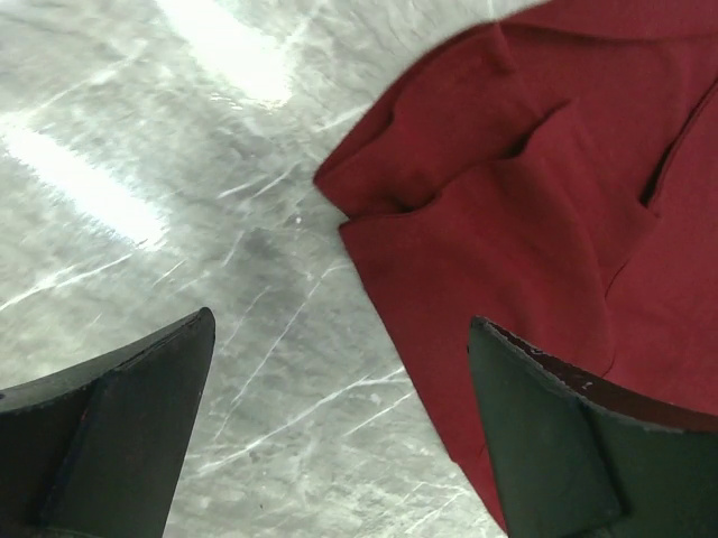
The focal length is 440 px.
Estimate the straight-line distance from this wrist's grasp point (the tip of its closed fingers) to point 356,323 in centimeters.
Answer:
9.9

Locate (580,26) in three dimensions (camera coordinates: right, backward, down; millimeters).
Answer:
(112, -219, -124)

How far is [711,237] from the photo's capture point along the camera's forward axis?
0.297 meters

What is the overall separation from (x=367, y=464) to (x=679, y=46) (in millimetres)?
307

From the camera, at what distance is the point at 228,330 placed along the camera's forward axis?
22.8 centimetres

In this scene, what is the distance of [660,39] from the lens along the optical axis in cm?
23.7

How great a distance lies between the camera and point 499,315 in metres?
0.254

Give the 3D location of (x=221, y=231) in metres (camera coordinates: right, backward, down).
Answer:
(-0.065, -0.212, -0.020)

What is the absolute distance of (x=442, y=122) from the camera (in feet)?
0.723

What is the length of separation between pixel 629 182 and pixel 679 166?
0.032 metres

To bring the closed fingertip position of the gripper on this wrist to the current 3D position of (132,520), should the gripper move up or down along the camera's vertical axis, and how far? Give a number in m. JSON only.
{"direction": "down", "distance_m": 0.038}

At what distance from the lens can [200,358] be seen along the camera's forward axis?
13.6cm

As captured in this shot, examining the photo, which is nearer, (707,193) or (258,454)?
(258,454)

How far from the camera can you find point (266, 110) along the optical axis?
200mm

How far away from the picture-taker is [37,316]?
0.202 meters

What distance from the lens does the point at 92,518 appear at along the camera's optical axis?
0.273 feet

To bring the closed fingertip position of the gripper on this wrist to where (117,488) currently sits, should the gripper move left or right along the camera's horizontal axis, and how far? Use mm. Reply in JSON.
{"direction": "left", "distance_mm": 44}

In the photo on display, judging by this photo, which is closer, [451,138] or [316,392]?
[451,138]

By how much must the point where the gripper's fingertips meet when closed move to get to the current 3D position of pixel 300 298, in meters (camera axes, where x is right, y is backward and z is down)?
(-0.025, -0.084, -0.003)

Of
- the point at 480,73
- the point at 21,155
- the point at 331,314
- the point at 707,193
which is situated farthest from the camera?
the point at 707,193

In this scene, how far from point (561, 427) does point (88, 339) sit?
0.213 m

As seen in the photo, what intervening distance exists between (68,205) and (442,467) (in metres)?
0.272

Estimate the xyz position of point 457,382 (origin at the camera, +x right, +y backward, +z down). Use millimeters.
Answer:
(62, -273, 69)

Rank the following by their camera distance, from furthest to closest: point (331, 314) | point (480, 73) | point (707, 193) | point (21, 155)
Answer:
point (707, 193), point (331, 314), point (480, 73), point (21, 155)

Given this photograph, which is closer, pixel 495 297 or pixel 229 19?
pixel 229 19

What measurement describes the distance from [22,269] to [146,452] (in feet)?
0.465

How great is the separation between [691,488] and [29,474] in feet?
0.303
